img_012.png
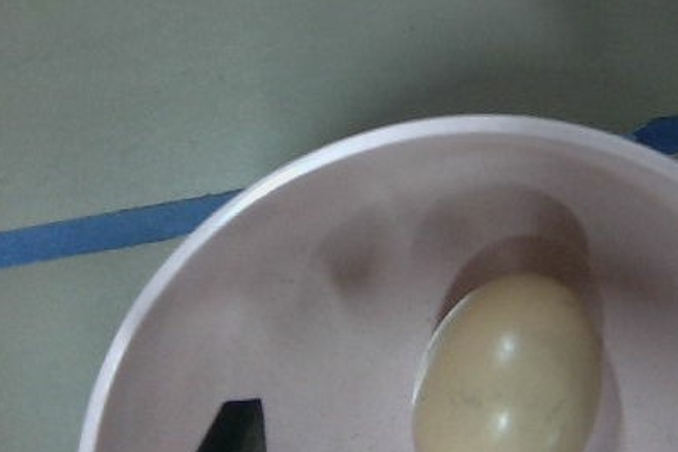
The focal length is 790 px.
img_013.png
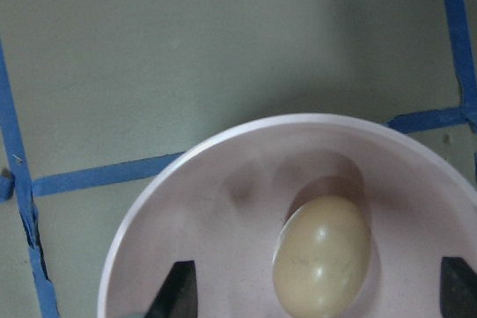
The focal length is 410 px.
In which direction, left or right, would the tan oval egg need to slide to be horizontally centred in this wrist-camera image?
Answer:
left
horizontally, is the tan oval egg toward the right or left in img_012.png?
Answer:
right
